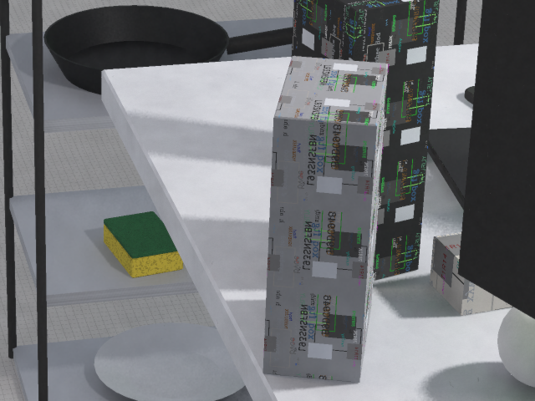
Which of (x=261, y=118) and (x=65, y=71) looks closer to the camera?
(x=261, y=118)

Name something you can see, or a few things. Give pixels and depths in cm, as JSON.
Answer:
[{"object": "box", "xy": [323, 217], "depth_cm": 115.7}]

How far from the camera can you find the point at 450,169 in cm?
147.1

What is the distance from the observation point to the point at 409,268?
4.380ft

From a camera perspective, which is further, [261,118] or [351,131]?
[261,118]

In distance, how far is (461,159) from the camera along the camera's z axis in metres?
1.486

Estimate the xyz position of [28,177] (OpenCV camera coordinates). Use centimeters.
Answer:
(-41.7, -4.0, 341.2)

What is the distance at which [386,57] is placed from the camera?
1.250 metres

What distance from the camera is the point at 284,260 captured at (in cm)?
117.2

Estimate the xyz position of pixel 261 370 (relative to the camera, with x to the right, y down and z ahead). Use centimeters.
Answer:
(-0.4, 10.6, 121.3)

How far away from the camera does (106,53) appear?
8.466 feet

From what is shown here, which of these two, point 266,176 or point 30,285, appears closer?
point 266,176

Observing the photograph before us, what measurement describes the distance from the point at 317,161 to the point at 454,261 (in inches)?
7.11

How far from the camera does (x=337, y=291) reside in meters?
1.177

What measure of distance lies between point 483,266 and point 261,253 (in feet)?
1.029

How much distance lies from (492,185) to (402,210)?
0.885ft

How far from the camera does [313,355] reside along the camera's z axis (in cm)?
119.8

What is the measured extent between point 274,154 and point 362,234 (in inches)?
2.83
